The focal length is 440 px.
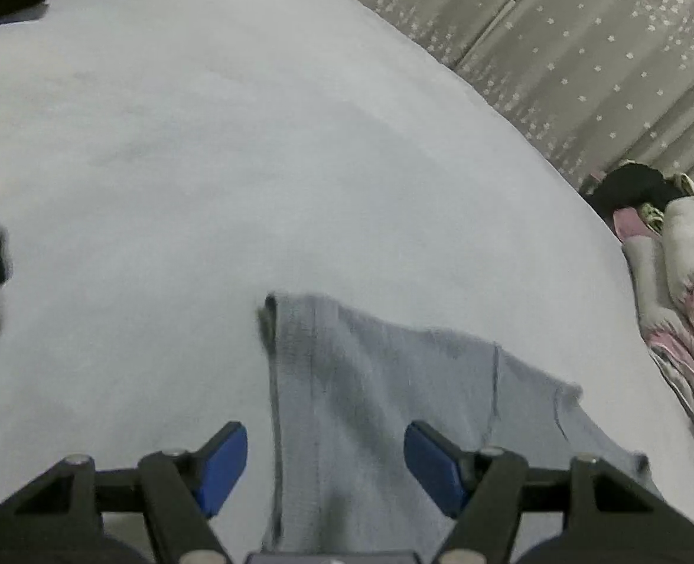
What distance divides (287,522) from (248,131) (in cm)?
28.1

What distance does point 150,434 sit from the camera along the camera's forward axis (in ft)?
0.504

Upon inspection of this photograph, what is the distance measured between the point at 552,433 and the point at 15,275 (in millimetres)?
374

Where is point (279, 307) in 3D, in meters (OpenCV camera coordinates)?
(-0.034, 0.013, 0.219)

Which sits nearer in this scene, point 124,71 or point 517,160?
point 124,71

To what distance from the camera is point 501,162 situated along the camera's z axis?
762 millimetres

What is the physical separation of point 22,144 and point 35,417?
0.163 metres

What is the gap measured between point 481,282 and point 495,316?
3.9cm

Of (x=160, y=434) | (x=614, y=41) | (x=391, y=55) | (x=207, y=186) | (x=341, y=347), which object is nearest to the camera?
(x=160, y=434)

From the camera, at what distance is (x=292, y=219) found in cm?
29.0

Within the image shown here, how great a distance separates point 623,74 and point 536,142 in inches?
25.18

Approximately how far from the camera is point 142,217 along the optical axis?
21.8 cm

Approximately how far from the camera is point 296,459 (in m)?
0.178

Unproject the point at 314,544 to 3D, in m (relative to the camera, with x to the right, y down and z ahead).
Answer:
(-0.013, 0.106, 0.156)

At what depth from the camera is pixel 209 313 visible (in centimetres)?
20.7

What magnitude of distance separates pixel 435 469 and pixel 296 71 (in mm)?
471

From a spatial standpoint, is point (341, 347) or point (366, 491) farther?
point (341, 347)

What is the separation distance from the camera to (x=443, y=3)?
1887 mm

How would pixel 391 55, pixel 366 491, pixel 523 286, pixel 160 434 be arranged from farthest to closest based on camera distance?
pixel 391 55 → pixel 523 286 → pixel 366 491 → pixel 160 434

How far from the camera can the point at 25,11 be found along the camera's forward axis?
244 millimetres

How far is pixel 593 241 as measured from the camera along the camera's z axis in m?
0.906

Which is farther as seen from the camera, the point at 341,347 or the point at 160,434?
the point at 341,347

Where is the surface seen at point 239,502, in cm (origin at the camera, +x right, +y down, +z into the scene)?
(-4.3, 8.8, 15.7)
